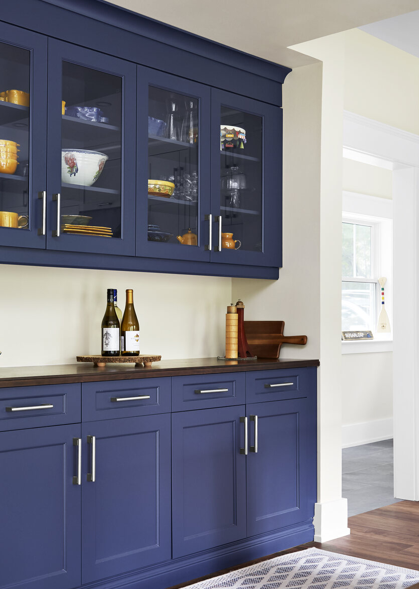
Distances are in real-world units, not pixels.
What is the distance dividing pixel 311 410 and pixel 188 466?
0.91 metres

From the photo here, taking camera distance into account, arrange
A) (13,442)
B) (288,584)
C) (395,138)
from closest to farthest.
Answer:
(13,442) < (288,584) < (395,138)

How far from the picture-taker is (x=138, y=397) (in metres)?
2.90

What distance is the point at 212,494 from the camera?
319 centimetres

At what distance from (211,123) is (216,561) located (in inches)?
81.5

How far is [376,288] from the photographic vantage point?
734 centimetres

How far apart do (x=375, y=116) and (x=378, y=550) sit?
2581 mm

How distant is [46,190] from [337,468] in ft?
7.11

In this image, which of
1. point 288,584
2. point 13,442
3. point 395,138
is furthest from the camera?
point 395,138

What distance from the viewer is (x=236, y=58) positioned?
3659 millimetres

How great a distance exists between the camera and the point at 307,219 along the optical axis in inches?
150

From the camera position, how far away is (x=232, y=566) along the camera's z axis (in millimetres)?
3290

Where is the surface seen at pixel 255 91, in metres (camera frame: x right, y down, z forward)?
(0.24, -1.06, 3.79)

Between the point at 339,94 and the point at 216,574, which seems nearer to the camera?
the point at 216,574

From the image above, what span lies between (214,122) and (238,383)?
1282mm

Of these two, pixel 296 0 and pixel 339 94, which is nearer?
pixel 296 0

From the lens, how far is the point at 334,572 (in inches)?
124

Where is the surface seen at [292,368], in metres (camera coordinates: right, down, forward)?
(0.42, 0.38, 3.64)

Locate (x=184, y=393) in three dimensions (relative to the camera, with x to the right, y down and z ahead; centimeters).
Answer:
(-11, 43, 310)

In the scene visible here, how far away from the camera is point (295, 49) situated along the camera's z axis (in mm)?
3594

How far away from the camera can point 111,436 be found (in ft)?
9.15

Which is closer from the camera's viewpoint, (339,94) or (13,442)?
(13,442)

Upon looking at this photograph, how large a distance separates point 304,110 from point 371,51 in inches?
38.8
